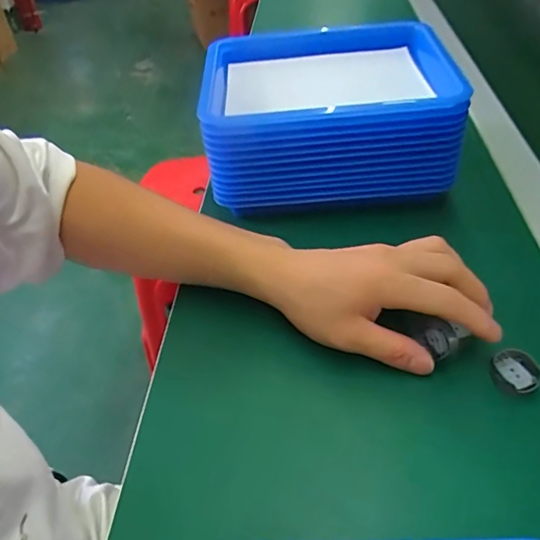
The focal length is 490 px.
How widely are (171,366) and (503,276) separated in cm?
26.5

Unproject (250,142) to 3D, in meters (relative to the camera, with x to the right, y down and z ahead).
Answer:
(-0.016, -0.104, 0.402)

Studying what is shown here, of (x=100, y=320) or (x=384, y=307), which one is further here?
(x=100, y=320)

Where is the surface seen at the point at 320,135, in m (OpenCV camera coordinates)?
(0.040, -0.107, 0.392)

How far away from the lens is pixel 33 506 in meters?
0.277

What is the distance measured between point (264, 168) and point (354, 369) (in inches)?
7.34

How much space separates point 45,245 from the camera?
357mm

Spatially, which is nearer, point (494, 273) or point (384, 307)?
point (384, 307)

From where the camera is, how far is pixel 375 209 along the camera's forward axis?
44.3 cm

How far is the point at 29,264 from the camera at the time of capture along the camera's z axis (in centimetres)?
36.1

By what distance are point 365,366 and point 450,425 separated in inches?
2.51

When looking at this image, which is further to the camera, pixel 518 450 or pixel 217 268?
pixel 217 268

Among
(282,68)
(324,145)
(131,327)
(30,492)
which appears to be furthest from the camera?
(131,327)

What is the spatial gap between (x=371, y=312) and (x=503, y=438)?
0.110m

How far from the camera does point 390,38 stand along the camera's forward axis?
1.592 ft

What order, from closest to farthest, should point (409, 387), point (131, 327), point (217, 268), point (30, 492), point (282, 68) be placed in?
point (30, 492), point (409, 387), point (217, 268), point (282, 68), point (131, 327)

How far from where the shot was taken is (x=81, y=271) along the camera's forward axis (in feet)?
4.830

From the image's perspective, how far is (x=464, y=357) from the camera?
315 millimetres

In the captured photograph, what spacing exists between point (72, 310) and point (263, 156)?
121.1 centimetres

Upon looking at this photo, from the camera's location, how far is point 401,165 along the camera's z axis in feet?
1.367

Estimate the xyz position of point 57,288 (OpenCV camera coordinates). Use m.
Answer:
(-0.636, 0.055, 1.472)

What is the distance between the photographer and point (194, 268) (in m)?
0.364

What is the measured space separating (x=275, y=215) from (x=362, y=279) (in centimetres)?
15.9
